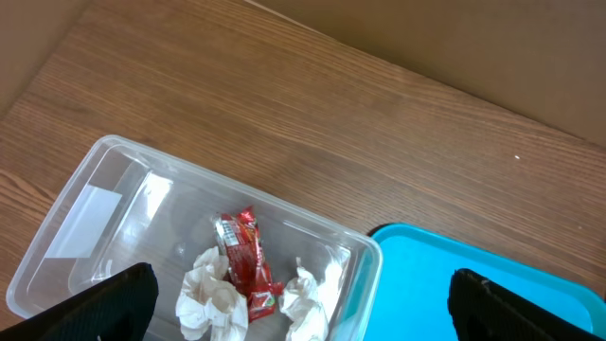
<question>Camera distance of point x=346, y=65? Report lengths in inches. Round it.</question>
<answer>18 inches.</answer>
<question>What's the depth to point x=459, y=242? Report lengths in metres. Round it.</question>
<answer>0.39 metres.</answer>
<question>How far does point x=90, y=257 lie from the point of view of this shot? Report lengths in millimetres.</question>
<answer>362 millimetres.</answer>
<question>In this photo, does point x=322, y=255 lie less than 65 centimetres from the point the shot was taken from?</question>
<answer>Yep.</answer>
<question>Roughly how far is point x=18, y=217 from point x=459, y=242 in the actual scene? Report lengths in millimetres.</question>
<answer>574 millimetres.</answer>
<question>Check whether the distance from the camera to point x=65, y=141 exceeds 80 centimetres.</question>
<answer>Nope.</answer>
